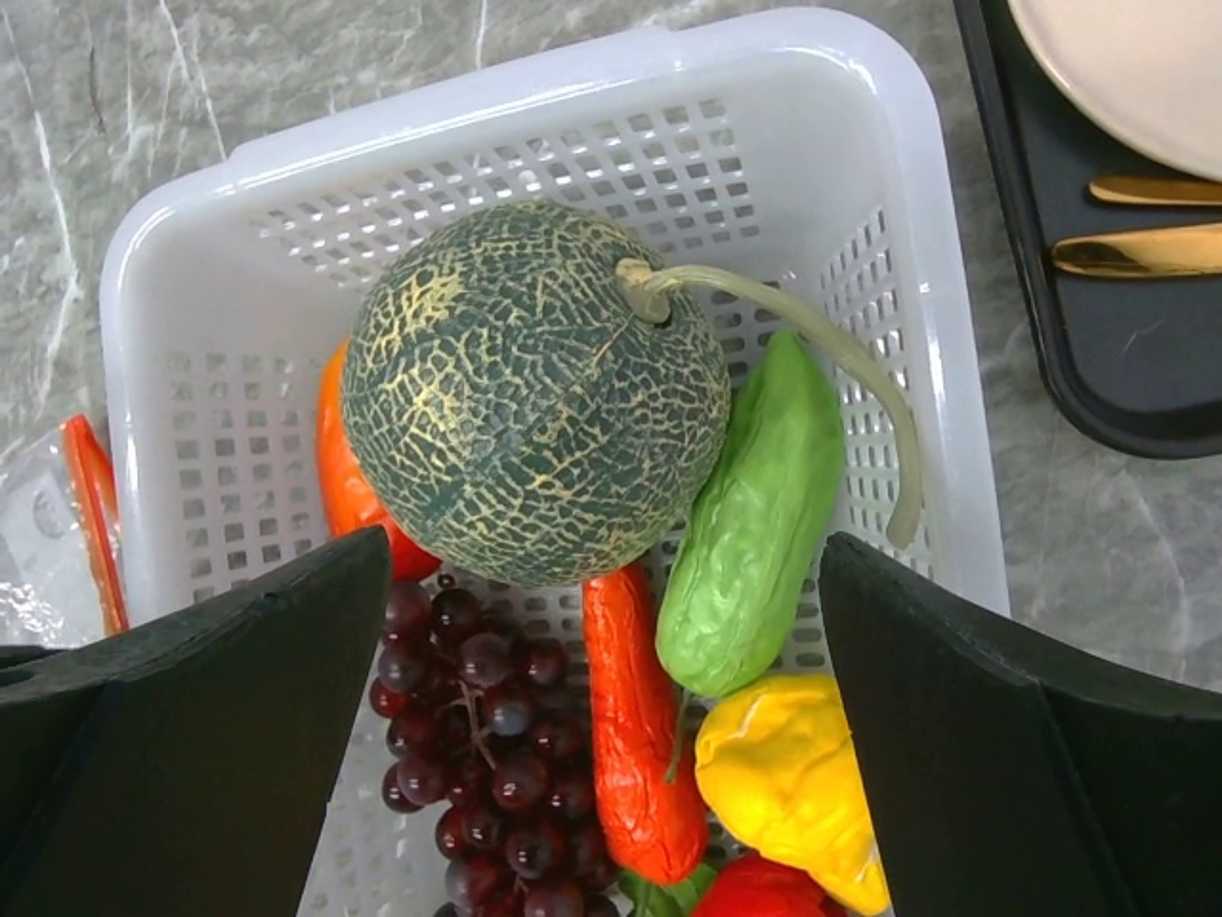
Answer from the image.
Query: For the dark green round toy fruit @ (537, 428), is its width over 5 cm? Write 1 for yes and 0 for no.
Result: 1
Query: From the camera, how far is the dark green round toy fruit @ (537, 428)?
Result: 18.8 cm
